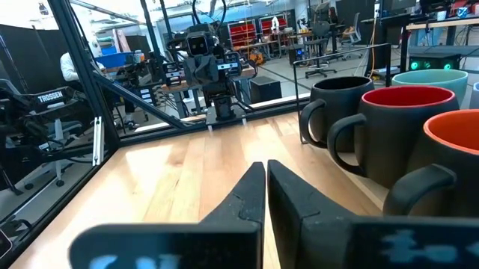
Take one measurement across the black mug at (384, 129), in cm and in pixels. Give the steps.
Physical span: about 14.5 cm
Edges: (350, 172), (420, 86)
Apparent span = sqrt((420 - 350)^2 + (172 - 86)^2) = 111 px
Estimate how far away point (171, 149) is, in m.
0.662
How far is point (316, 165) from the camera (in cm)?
45.5
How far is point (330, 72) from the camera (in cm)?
471.2
